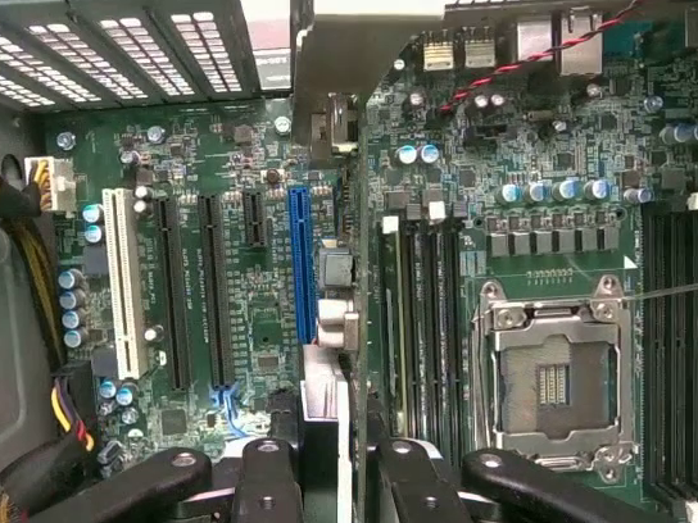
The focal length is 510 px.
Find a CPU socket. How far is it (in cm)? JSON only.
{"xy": [560, 381], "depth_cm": 23.8}
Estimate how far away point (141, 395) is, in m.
0.241
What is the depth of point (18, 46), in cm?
14.8
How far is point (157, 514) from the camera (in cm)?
9.3
